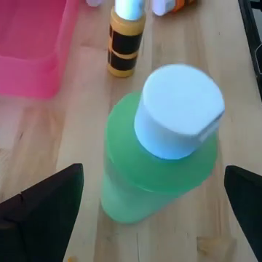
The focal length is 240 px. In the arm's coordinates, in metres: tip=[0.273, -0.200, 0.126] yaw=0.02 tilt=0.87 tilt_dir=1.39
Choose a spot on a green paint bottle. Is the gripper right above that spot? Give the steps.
Green paint bottle: pixel (157, 157)
Spot straight below the gripper: (155, 174)
Offset right in the picture ≈ -0.006 m
Offset up in the picture ≈ -0.001 m
Picture right, in the arm's axes = (cos(yaw), sin(yaw)) = (cos(0.02), sin(0.02)) = (1.000, 0.020)
Picture up, in the arm's axes = (-sin(yaw), cos(yaw)) = (-0.020, 1.000)
Move = offset right × picture right + offset up × picture up = -0.006 × (1.000, 0.020) + (-0.001) × (-0.020, 1.000) = (-0.006, -0.001) m
Target = tip + move = (0.273, -0.200) + (-0.006, -0.001) = (0.267, -0.201) m
Length of the move = √((-0.006)² + (-0.001)²) = 0.006 m
Lined up (within 0.02 m)? 0.006 < 0.02, so yes
